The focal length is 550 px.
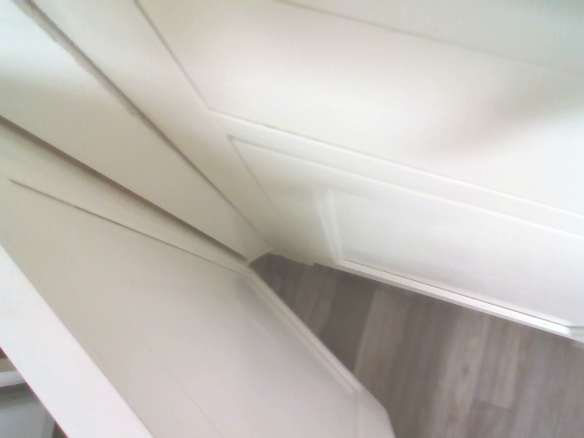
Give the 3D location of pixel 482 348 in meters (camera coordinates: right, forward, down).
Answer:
(0.319, 0.940, 0.227)

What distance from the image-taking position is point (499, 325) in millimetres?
944

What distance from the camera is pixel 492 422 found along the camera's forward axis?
36.35 inches

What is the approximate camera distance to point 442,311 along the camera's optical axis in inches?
37.73

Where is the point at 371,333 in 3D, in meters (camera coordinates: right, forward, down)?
(0.138, 0.976, 0.211)

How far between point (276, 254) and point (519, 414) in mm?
485

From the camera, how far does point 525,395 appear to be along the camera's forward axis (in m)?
0.923

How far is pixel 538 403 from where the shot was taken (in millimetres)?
920

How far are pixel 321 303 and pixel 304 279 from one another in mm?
53

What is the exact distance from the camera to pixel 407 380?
951 mm

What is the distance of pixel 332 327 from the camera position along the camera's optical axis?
988mm

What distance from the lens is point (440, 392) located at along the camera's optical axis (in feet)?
3.079

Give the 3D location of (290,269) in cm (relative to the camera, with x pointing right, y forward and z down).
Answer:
(-0.5, 101.1, 10.2)

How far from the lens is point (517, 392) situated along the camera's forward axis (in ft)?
3.034

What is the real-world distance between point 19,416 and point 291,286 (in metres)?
0.475
